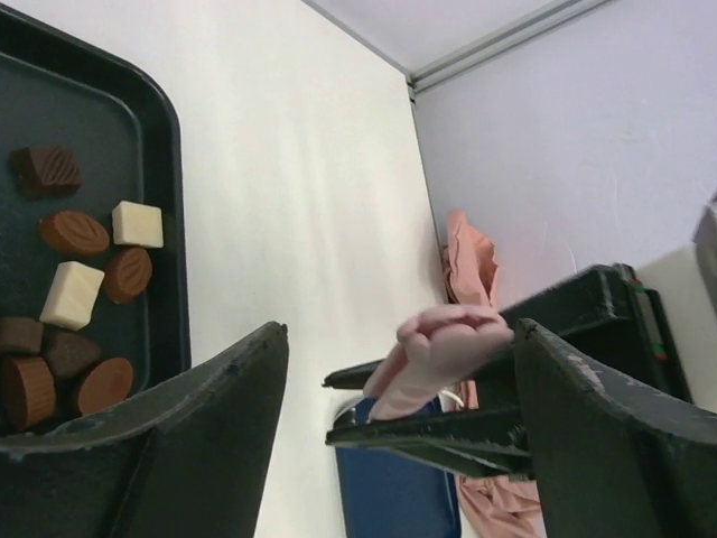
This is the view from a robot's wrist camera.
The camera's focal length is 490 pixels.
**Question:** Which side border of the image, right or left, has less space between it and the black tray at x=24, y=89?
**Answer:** left

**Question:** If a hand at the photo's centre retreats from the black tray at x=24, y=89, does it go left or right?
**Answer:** right

